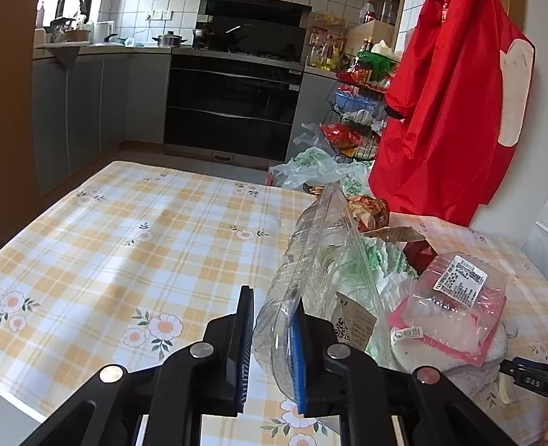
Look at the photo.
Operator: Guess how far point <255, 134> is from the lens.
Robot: 2.00 metres
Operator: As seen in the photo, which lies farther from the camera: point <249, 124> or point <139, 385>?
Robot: Point <249, 124>
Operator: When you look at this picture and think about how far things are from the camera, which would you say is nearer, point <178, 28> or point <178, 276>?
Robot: Point <178, 276>
